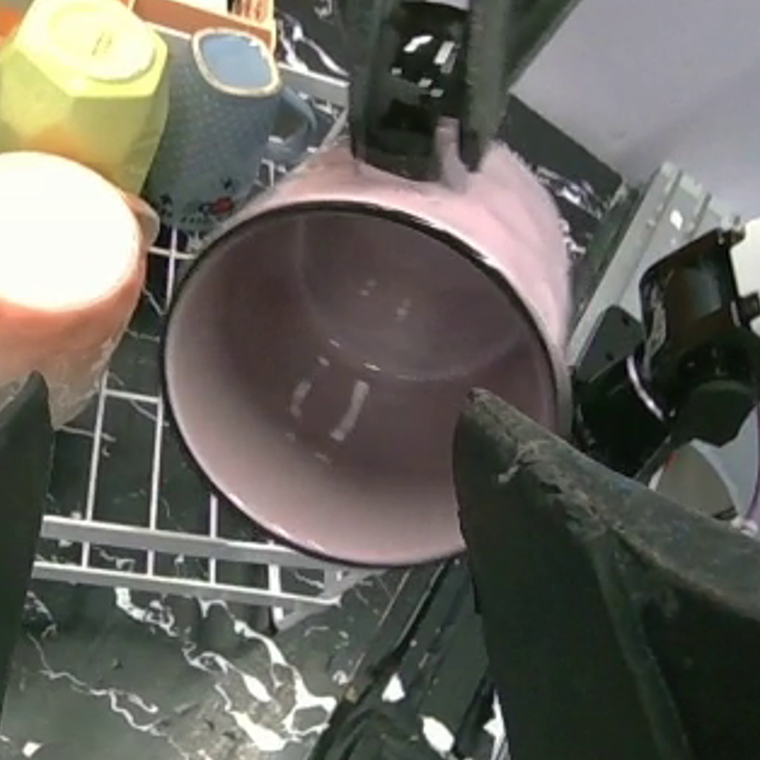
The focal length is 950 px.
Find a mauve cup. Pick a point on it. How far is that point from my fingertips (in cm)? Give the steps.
Where the fingertips would meet: pixel (246, 405), depth ≈ 14.9 cm
Mauve cup: pixel (364, 296), depth ≈ 25.0 cm
Ahead = object depth - fingertip depth = 25.0 - 14.9 = 10.1 cm
Right of the fingertips ≈ 3.0 cm
Down from the fingertips ≈ -1.6 cm
Straight-line distance = √(ahead² + right² + down²) = √(10.1² + 3.0² + (-1.6)²) = 10.7 cm
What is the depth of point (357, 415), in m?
0.248
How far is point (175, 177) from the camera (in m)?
0.460
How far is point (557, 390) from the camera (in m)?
0.188
